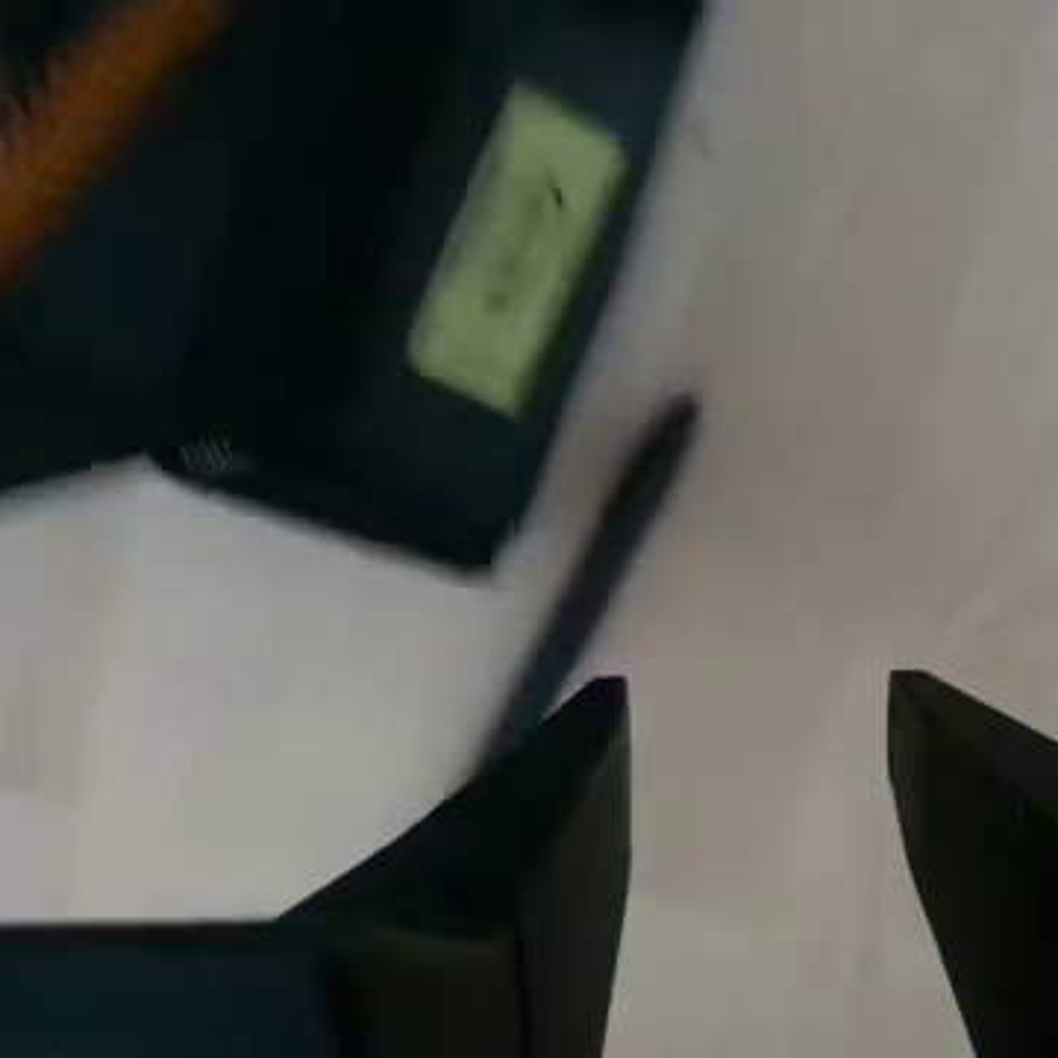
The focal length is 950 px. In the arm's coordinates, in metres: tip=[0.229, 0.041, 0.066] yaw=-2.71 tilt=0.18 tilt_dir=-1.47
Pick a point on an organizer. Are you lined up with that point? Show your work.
Organizer: pixel (348, 295)
Where the gripper would land: (693, 570)
Gap right in the picture ≈ -0.062 m
Gap up in the picture ≈ 0.051 m
Picture right, in the arm's axes = (cos(yaw), sin(yaw)) = (cos(-2.71), sin(-2.71)) = (-0.908, -0.418)
Picture up, in the arm's axes = (-sin(yaw), cos(yaw)) = (0.418, -0.908)
Move = gap right * picture right + gap up * picture up = -0.062 * (-0.908, -0.418) + 0.051 * (0.418, -0.908) = (0.078, -0.020) m
Target = tip + move = (0.229, 0.041) + (0.078, -0.020) = (0.307, 0.021) m
Length of the move = sqrt(0.078^2 + (-0.020)^2) = 0.081 m
Lined up (within 0.02 m)? 0.081 >= 0.02, so no
